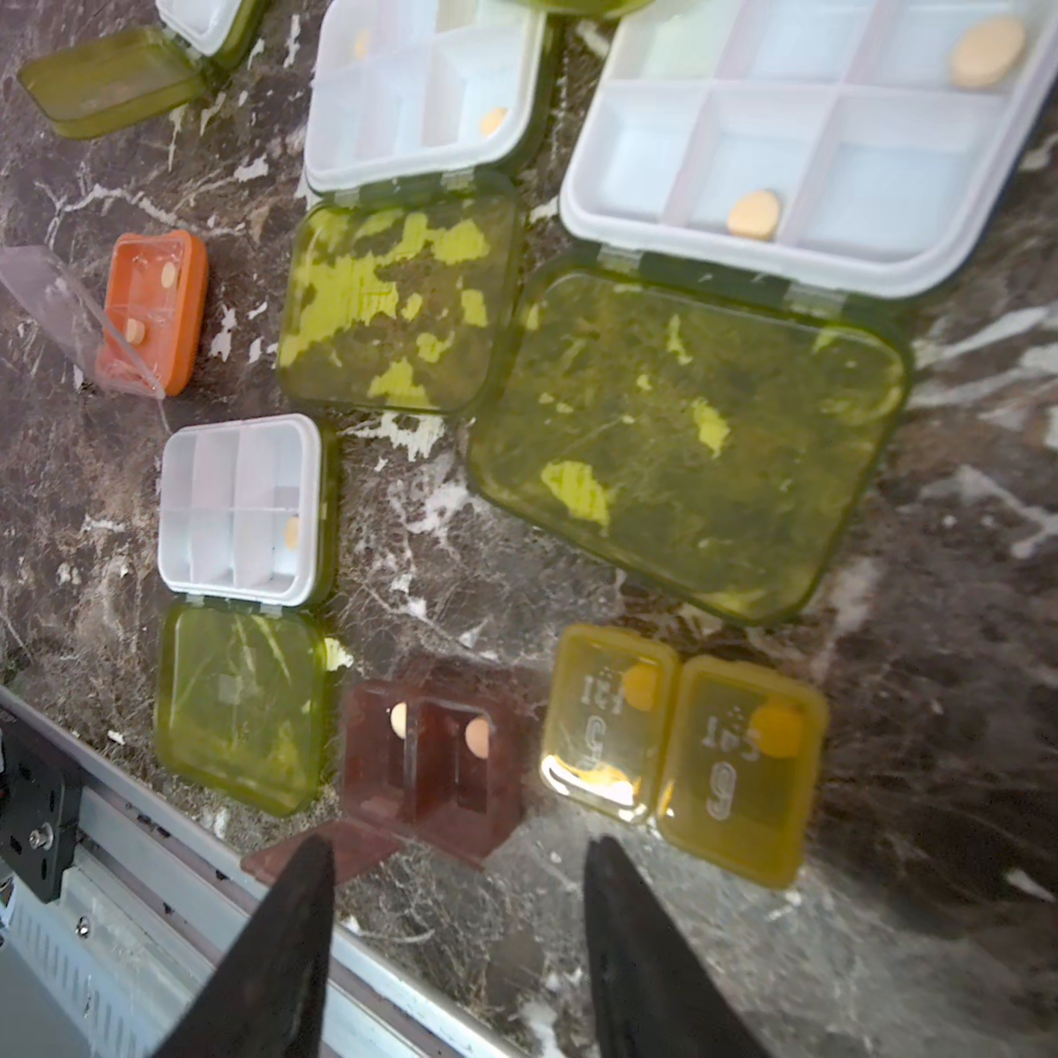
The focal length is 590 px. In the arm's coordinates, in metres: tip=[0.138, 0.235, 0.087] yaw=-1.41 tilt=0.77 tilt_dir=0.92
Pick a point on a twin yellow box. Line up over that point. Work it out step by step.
Twin yellow box: at (675, 750)
Where the gripper would land: (588, 769)
Offset right in the picture ≈ 0.020 m
Offset up in the picture ≈ 0.007 m
Picture right, in the arm's axes = (cos(yaw), sin(yaw)) = (cos(-1.41), sin(-1.41)) = (0.160, -0.987)
Picture up, in the arm's axes = (-sin(yaw), cos(yaw)) = (0.987, 0.160)
Move = offset right · picture right + offset up · picture up = 0.020 · (0.160, -0.987) + 0.007 · (0.987, 0.160) = (0.010, -0.019) m
New position = tip + move = (0.138, 0.235) + (0.010, -0.019) = (0.148, 0.216) m
Distance to move = √(0.010² + (-0.019)²) = 0.021 m
Lined up before the move (within 0.02 m)? 0.021 ≥ 0.02, so no
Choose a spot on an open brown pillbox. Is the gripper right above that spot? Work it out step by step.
Open brown pillbox: at (428, 750)
Where the gripper would land: (588, 769)
Offset right in the picture ≈ -0.053 m
Offset up in the picture ≈ -0.006 m (measured parallel to the ground, though from here the point appears above the landing spot)
Picture right, in the arm's axes = (cos(yaw), sin(yaw)) = (cos(-1.41), sin(-1.41)) = (0.160, -0.987)
Picture up, in the arm's axes = (-sin(yaw), cos(yaw)) = (0.987, 0.160)
Move = offset right · picture right + offset up · picture up = -0.053 · (0.160, -0.987) + (-0.006) · (0.987, 0.160) = (-0.014, 0.051) m
New position = tip + move = (0.138, 0.235) + (-0.014, 0.051) = (0.124, 0.286) m
Distance to move = √((-0.014)² + 0.051²) = 0.053 m
Lined up (within 0.02 m)? 0.053 ≥ 0.02, so no
